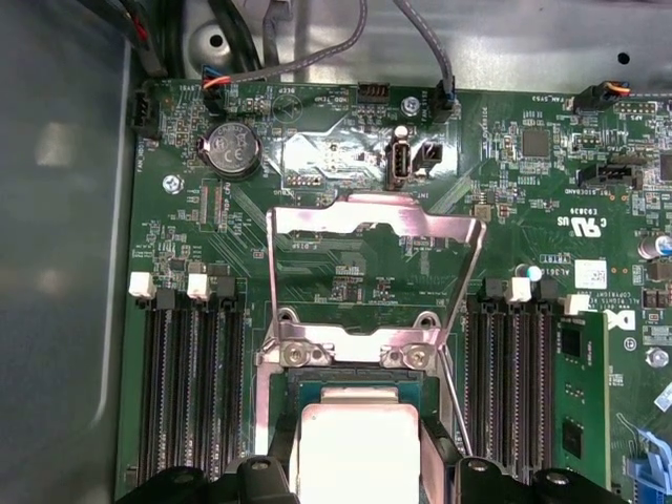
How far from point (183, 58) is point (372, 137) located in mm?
94

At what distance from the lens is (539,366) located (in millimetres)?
158

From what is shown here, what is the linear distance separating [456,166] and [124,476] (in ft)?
0.577

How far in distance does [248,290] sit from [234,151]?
0.054m

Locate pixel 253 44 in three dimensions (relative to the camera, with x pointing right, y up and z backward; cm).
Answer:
(-3.7, 9.5, -18.5)

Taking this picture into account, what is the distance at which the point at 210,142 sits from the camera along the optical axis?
161mm

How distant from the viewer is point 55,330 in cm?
12.6

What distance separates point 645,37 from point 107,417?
0.917 feet

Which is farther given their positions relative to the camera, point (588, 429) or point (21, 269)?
point (588, 429)

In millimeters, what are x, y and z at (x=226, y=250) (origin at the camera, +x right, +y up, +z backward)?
(-43, 3, -164)

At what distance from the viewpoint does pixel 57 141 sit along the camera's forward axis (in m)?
0.124

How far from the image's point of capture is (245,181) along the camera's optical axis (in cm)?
16.6

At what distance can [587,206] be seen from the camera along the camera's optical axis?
16.8cm

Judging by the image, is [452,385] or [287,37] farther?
[287,37]

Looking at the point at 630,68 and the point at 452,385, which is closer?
the point at 452,385

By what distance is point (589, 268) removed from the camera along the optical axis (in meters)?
0.166

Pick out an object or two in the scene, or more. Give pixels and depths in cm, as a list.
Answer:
- cpu (357, 442): 14.2 cm

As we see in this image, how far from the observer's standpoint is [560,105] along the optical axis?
0.561 ft
